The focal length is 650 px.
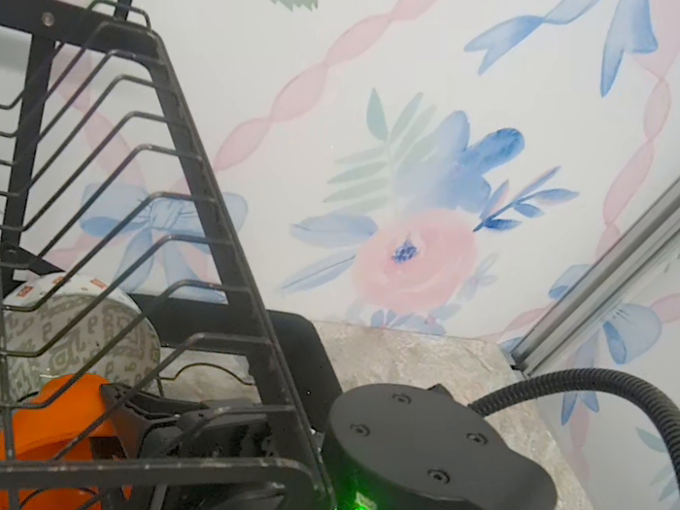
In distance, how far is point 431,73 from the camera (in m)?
0.566

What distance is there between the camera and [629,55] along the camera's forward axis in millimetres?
630

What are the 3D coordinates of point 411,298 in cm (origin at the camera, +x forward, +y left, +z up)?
(73.3, -7.1, -4.9)

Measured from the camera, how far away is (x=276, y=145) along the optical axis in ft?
1.798

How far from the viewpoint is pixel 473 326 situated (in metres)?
0.808

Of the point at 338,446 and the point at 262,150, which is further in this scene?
the point at 262,150

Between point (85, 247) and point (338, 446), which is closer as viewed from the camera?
point (338, 446)

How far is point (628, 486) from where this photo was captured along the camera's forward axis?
75.3cm

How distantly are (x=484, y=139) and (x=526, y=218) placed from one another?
0.402 ft

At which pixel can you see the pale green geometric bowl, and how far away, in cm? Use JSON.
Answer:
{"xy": [70, 345], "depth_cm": 36.6}

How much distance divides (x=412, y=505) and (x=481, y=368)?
2.004ft

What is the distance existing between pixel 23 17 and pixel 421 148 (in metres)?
0.368

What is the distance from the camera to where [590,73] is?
62.7 centimetres

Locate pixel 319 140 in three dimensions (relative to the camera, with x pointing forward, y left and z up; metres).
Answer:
(0.563, 0.023, 0.083)

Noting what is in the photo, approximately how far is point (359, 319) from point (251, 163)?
24.3 centimetres

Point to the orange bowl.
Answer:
[48,447]

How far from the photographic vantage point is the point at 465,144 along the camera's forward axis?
626 millimetres

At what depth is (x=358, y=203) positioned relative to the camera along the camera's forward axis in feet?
2.038
